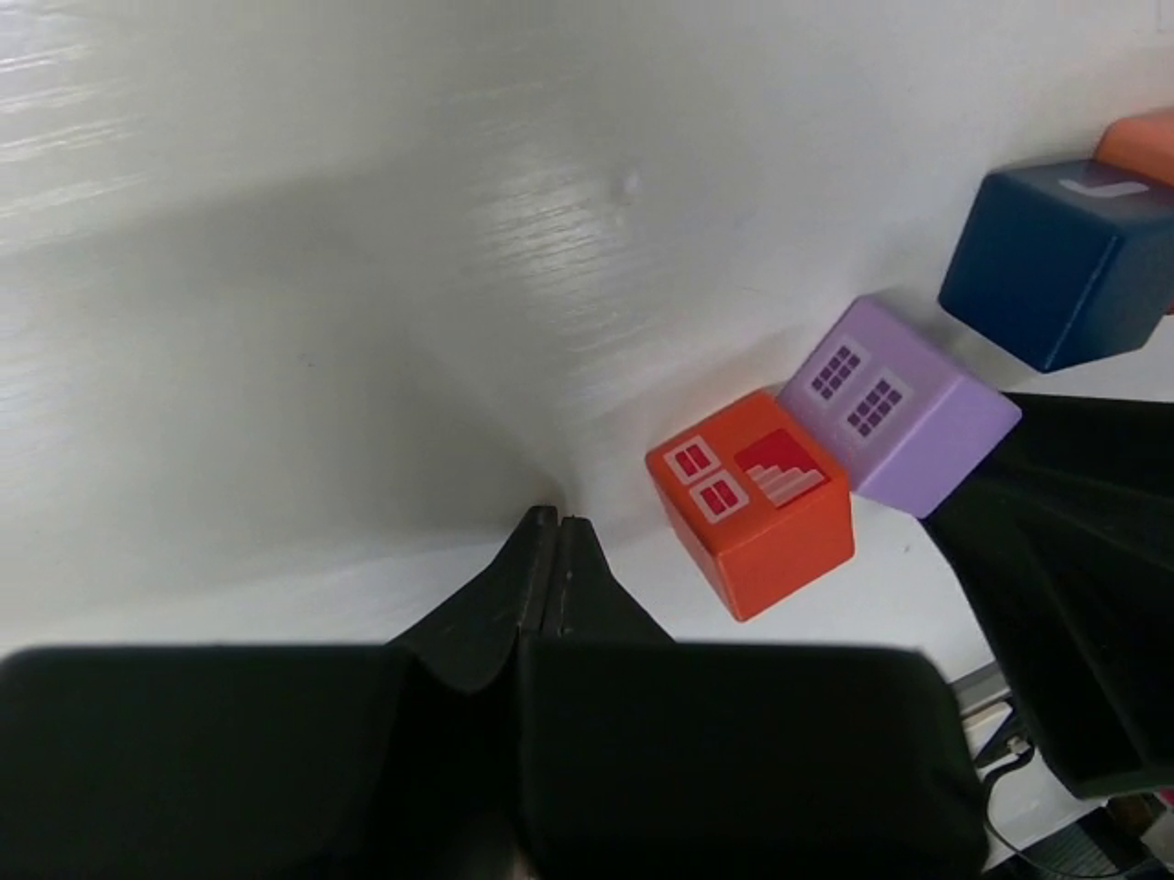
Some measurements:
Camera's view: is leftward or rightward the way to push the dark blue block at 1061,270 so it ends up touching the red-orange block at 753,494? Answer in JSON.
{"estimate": "leftward"}
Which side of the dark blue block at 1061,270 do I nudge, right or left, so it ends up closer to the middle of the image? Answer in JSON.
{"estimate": "right"}
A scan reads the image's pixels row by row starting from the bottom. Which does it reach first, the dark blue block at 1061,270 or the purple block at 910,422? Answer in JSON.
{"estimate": "the purple block"}
